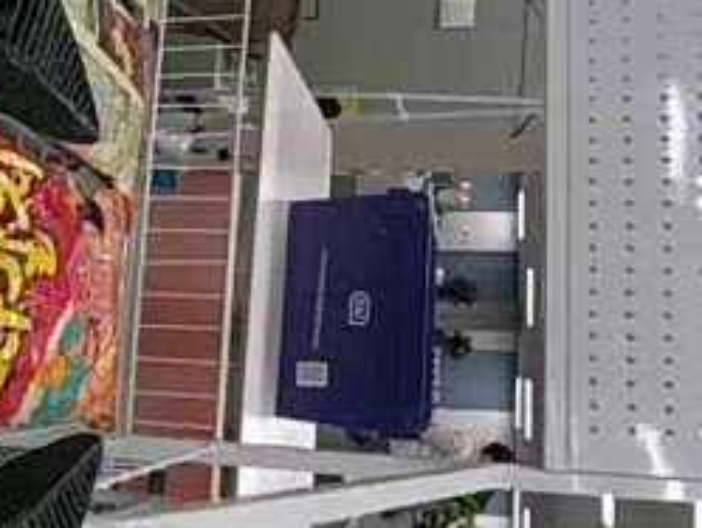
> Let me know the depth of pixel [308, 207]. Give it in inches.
55.7 inches
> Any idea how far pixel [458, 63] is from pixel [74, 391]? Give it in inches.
84.0 inches
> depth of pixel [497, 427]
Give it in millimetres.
9408 millimetres
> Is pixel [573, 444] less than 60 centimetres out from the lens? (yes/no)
yes
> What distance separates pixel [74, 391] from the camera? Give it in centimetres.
36.0 centimetres
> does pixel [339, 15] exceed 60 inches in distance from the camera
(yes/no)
yes
